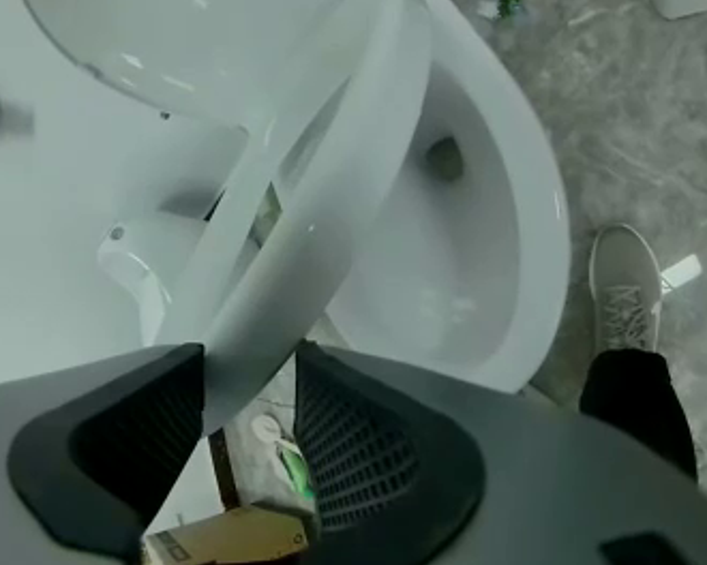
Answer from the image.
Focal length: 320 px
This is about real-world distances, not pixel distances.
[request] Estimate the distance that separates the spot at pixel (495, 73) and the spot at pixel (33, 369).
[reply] 73.9 inches
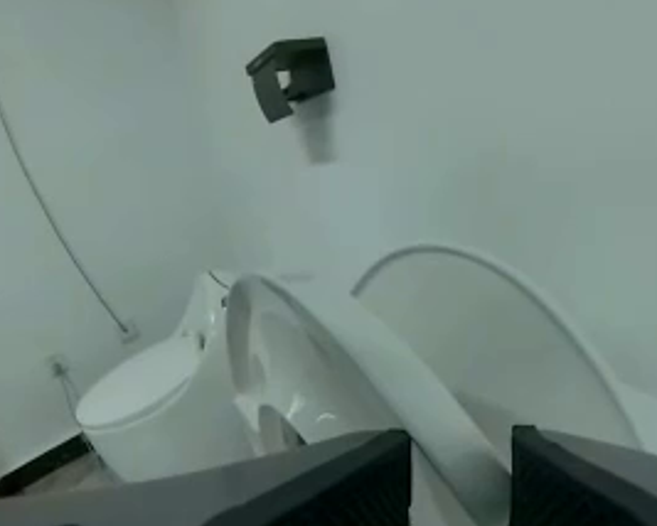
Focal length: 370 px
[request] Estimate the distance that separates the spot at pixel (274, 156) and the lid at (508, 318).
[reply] 35.9 inches
